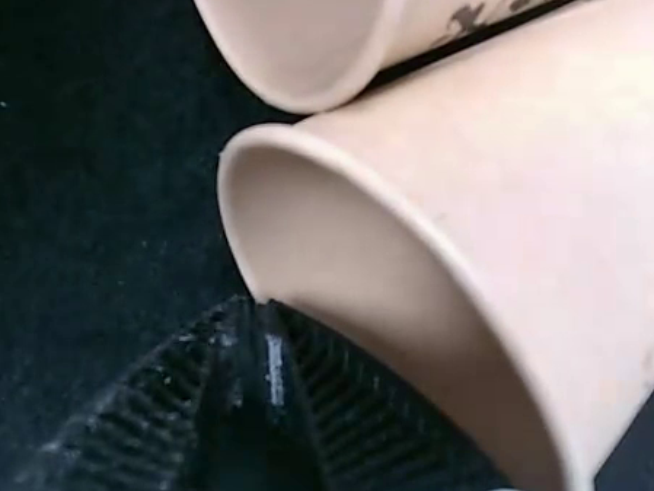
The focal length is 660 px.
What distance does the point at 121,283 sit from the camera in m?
0.13

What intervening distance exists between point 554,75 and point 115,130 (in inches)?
3.21

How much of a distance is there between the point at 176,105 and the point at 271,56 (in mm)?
24

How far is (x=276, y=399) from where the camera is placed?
0.12 metres

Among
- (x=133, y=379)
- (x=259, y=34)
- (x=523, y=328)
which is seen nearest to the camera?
(x=523, y=328)

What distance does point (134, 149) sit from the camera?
13.1 centimetres

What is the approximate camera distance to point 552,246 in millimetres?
84

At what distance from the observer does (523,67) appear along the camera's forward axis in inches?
3.93

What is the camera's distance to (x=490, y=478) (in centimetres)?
8.8

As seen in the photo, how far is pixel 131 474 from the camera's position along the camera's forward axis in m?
0.09

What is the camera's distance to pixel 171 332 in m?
0.13

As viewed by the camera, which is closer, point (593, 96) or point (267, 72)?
point (593, 96)

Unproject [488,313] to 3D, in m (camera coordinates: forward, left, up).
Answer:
(0.078, -0.019, -0.008)

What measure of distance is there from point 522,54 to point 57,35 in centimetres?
8.6

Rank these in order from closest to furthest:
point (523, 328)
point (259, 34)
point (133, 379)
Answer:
point (523, 328)
point (133, 379)
point (259, 34)

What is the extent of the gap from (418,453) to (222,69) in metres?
0.09

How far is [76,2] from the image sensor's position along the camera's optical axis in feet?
0.41

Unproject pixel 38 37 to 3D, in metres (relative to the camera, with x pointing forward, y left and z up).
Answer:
(0.125, 0.055, 0.040)

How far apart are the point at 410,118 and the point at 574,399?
0.04 m

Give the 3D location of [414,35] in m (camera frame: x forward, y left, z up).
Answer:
(0.095, -0.013, 0.030)

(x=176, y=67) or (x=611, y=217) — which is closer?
(x=611, y=217)

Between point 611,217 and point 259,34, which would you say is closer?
point 611,217

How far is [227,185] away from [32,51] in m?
0.05
